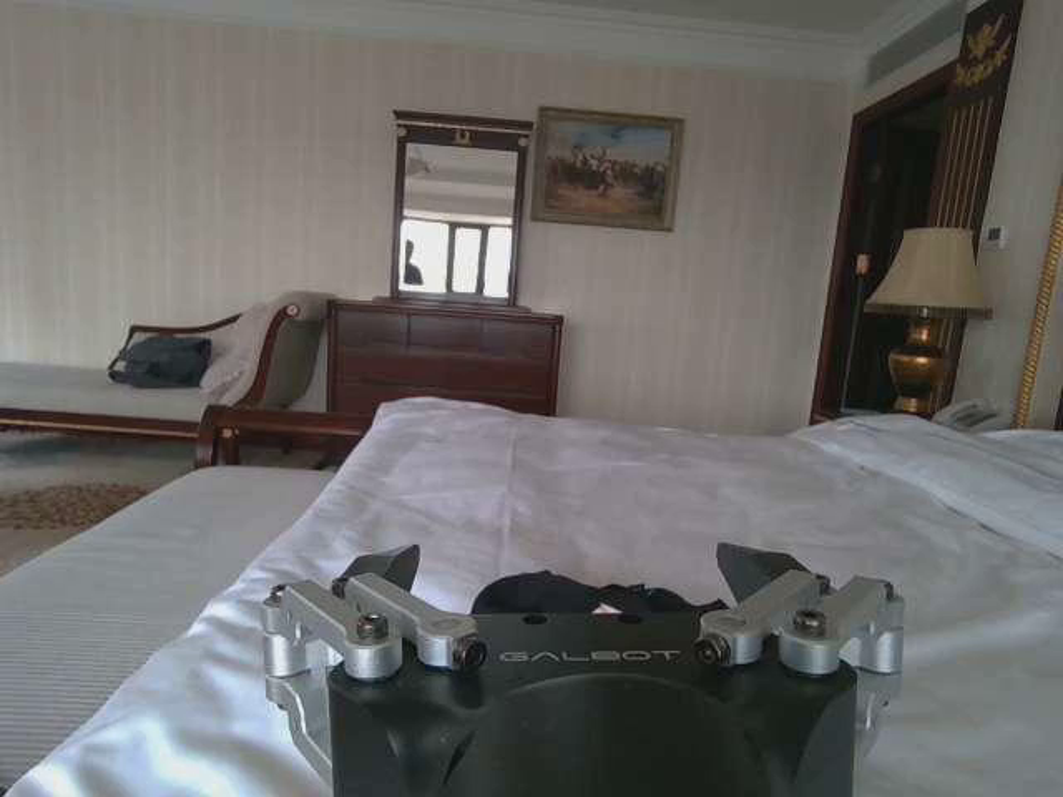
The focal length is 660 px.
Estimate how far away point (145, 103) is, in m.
3.48
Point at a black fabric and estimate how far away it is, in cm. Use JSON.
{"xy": [163, 361], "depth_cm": 315.1}
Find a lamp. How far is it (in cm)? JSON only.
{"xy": [932, 286], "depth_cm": 239.3}
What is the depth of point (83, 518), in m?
2.48
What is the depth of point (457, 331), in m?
3.25
